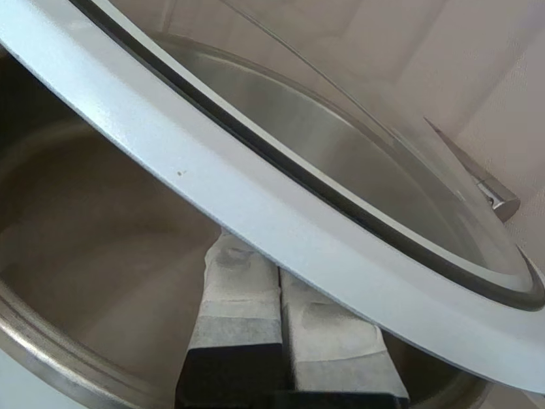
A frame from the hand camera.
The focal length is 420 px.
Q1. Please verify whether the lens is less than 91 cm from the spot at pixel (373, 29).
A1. Yep.

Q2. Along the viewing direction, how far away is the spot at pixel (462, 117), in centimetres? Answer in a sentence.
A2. The spot at pixel (462, 117) sits 38.0 cm from the camera.

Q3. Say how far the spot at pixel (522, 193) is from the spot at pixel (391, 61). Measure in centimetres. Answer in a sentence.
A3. The real-world distance between the spot at pixel (522, 193) and the spot at pixel (391, 61) is approximately 16.8 cm.

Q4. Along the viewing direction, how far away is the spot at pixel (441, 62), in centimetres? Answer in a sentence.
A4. From the lens, the spot at pixel (441, 62) is about 38.7 cm away.

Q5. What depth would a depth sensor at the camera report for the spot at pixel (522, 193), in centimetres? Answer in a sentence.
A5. The distance between the lens and the spot at pixel (522, 193) is 35.7 cm.

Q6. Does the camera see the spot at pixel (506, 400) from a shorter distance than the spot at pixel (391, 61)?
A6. Yep.

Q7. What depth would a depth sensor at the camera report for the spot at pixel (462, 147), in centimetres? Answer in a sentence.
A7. The picture puts the spot at pixel (462, 147) at a depth of 38.2 cm.

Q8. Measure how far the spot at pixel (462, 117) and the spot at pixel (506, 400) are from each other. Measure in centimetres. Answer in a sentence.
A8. The real-world distance between the spot at pixel (462, 117) and the spot at pixel (506, 400) is approximately 23.9 cm.

